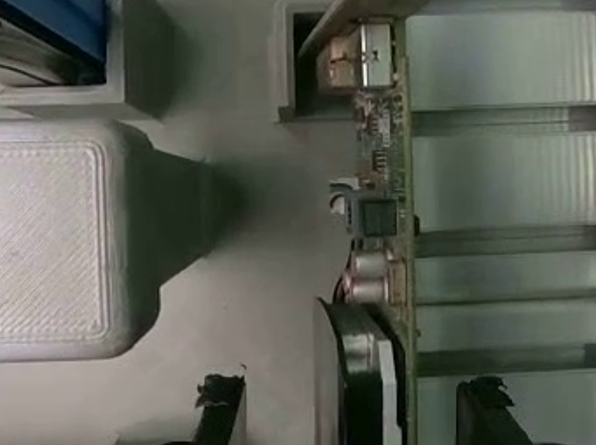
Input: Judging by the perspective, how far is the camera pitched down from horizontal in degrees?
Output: 88
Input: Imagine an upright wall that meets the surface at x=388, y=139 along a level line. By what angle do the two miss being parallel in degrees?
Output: 15
